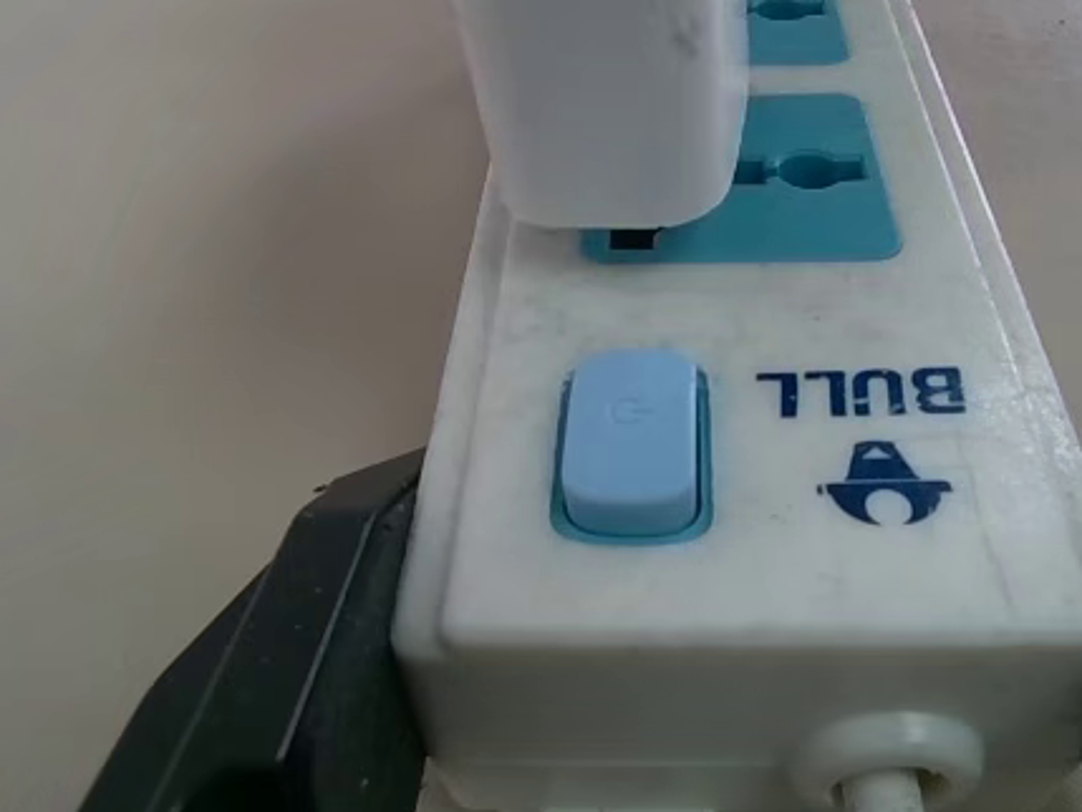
### To tow the blue switch over to the power strip, which way should the robot drag it, left or right?
[a] right [b] left
a

### Which side of the power strip, right or left in the camera view, faces away from the blue switch?
[a] right [b] left
a

### In image coordinates where y increases downward, which object has the smaller y value: the power strip or the blue switch?
[a] the blue switch [b] the power strip
a

